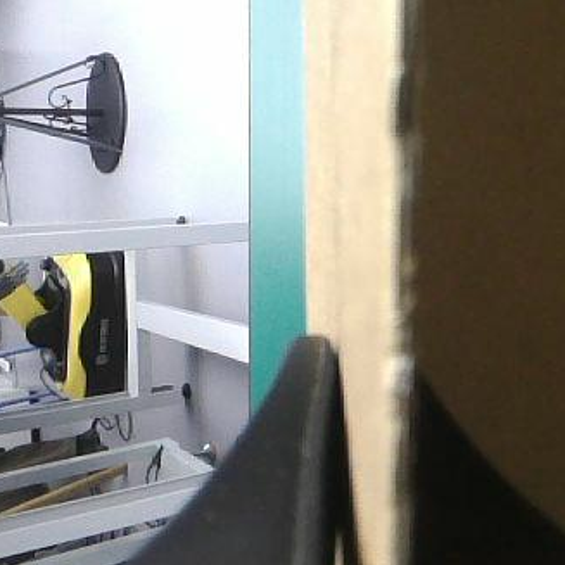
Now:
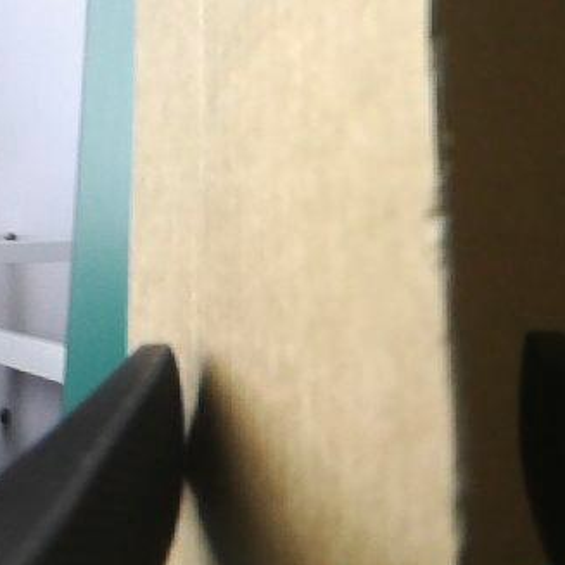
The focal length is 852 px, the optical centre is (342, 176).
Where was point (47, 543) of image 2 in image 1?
on the gripper
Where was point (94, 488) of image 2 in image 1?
on the gripper
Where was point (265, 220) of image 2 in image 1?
moved
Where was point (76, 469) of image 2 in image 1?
on the gripper
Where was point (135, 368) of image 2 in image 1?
on the gripper
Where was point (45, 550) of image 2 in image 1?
on the gripper
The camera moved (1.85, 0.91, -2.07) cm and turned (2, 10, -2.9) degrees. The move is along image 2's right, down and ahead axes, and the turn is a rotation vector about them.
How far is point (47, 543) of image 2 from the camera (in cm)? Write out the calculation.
In image 1: it moves with the camera, so can't triangulate
Estimated depth ≈ 7.2 cm
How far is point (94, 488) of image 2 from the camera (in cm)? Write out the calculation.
In image 1: it moves with the camera, so can't triangulate
Estimated depth ≈ 8.3 cm
